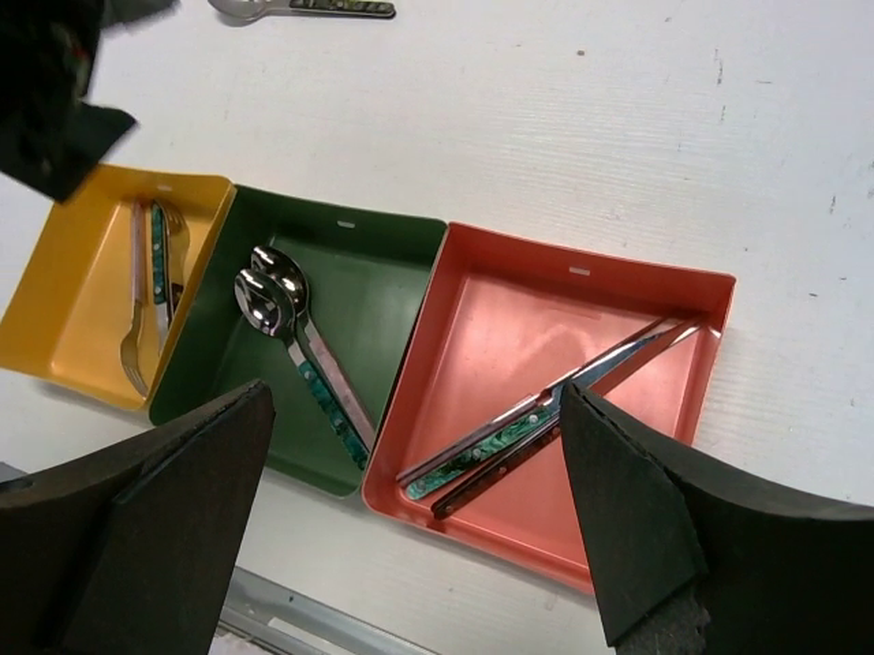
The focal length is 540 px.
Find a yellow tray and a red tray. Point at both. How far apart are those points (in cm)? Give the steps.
Yellow tray: at (64, 326), depth ≈ 51.0 cm
Red tray: at (516, 310), depth ≈ 40.5 cm
Offset in the image plane ≈ 42.0 cm
Depth offset = 51.0 - 40.5 = 10.5 cm
Straight-line distance = √(offset in the image plane² + depth offset²) = √(42.0² + 10.5²) = 43.3 cm
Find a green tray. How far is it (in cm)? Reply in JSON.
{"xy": [365, 262], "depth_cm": 44.9}
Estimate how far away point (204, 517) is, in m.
0.11
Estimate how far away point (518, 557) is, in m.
0.34
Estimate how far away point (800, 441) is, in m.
0.34
